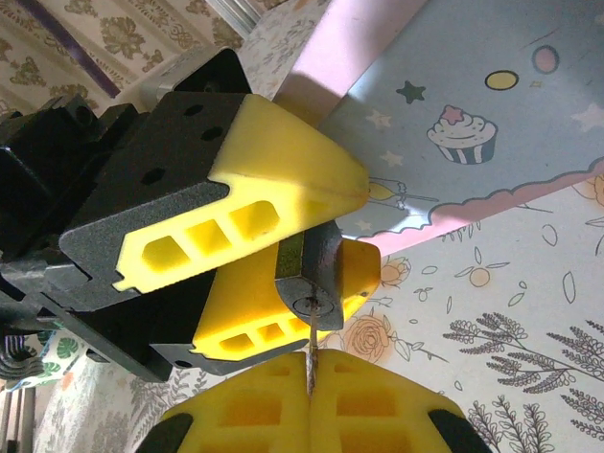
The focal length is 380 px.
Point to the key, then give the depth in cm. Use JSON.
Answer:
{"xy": [310, 359], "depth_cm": 8.2}

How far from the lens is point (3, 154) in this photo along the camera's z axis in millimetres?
92

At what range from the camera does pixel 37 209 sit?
0.098 m

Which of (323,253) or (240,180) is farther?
(323,253)

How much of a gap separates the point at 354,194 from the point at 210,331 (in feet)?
0.202

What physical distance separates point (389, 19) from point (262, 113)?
0.036 m

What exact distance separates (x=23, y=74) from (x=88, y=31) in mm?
123

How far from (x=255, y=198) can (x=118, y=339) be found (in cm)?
6.8

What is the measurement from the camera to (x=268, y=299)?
4.51 inches

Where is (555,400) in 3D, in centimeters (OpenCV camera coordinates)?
(9.0, 6.2, 13.1)

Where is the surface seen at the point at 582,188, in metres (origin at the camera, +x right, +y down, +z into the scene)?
(0.121, -0.017, 0.159)

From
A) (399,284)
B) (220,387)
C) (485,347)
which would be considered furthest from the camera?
(399,284)

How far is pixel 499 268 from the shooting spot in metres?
0.167

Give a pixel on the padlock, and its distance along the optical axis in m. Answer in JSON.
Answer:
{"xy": [306, 275], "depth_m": 0.093}

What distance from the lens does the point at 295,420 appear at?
6.2 centimetres

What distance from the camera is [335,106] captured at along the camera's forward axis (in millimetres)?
100

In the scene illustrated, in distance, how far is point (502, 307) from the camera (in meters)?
0.158

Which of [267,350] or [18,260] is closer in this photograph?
[18,260]

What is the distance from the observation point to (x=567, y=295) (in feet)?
0.472
